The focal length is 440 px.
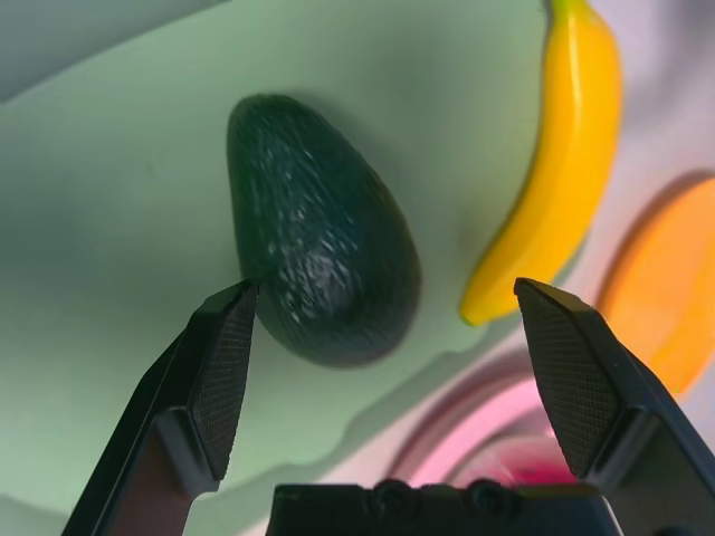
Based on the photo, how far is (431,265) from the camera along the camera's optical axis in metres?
0.215

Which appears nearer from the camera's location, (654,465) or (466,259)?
(654,465)

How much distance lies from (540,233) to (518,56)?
3.27 inches

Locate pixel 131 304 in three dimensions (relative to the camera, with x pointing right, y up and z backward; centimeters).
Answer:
(-8.0, -1.3, -15.8)

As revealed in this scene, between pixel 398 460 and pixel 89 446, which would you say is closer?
pixel 89 446

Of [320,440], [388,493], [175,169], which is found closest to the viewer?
[388,493]

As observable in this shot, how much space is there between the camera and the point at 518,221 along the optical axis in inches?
8.67

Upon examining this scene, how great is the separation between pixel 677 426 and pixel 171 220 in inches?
5.95

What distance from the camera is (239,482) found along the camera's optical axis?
0.653 feet

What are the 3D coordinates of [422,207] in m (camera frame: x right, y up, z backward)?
(0.033, 0.028, -0.203)

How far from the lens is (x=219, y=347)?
92 mm

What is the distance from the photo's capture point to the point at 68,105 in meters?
0.132

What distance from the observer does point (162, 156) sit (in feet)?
0.487

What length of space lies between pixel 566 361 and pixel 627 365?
1.5 cm

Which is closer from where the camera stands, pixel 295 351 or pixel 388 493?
pixel 388 493

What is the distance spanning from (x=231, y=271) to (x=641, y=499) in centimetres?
14.1

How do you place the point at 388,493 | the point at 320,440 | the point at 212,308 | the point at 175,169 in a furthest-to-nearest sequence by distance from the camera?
the point at 320,440 → the point at 175,169 → the point at 212,308 → the point at 388,493

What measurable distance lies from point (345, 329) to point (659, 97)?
23.5cm

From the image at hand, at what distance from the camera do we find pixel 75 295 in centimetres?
15.0

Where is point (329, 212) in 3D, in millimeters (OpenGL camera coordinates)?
(-7, 17, -138)

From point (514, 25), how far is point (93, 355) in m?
0.221

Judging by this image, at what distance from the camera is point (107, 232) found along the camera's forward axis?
0.487 ft

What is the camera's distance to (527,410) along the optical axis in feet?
0.817
